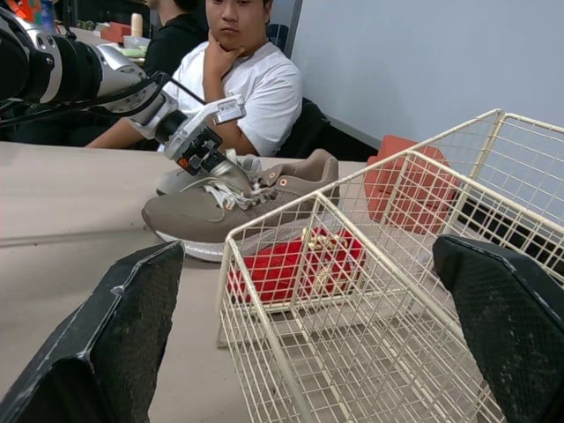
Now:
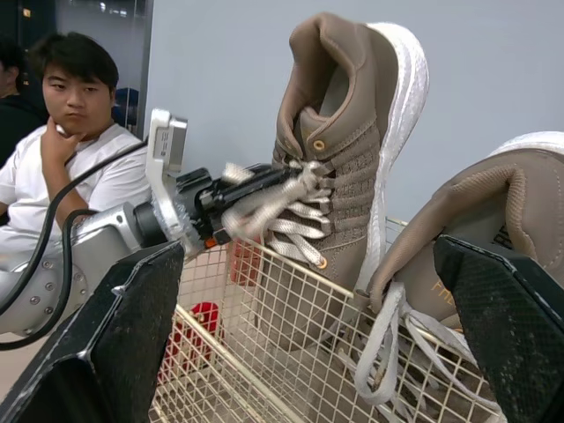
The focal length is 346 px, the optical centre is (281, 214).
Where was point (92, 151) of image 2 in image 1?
[246, 67]
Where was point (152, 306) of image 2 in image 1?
on the gripper
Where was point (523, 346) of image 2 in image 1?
on the gripper
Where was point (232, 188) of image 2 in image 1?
moved
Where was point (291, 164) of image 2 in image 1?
moved
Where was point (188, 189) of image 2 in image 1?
moved
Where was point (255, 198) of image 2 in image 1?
moved
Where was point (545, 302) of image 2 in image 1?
on the gripper
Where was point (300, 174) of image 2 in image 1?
moved
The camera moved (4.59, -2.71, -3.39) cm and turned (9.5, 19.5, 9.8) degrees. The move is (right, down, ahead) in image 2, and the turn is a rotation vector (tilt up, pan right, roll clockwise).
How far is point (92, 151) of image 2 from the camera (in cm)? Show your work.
In image 1: (246, 67)
Lens distortion: small
With the camera's turn undone = (246, 67) rotated by (-9.5, -19.5, -9.8) degrees = (102, 138)
Disparity in y = 138 - 151 = -13 px
Pixels from centre = 138 - 214 = -76 px
Depth = (focal length * move down - pixels from centre * move ahead) / disparity = (346 * (-2.71) - (-76) * (-3.39)) / (-13) = (-937.66 - 257.64) / (-13) = -1195.3 / (-13) = 91.9 cm
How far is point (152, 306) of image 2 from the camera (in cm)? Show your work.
In image 1: it moves with the camera, so can't triangulate
Depth: about 7.7 cm
